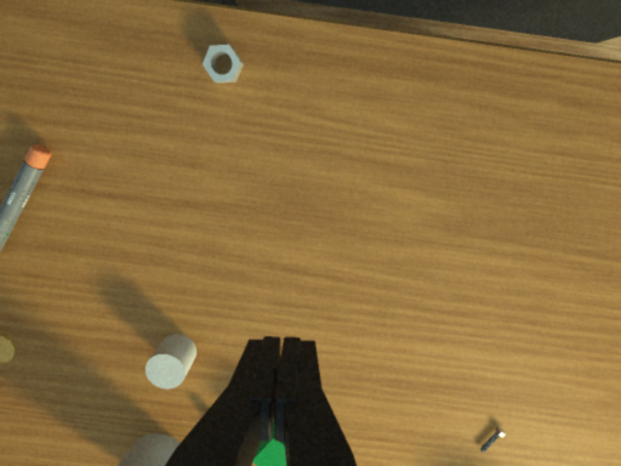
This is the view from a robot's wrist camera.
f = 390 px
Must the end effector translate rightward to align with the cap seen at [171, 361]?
nope
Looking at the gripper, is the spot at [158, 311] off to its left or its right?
left
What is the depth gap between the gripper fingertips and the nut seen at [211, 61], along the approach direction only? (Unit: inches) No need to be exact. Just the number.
5
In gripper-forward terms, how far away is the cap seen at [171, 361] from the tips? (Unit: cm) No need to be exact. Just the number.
10
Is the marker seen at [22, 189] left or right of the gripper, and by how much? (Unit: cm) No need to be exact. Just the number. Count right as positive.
-17
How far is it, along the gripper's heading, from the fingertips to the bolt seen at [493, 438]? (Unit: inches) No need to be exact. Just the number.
5
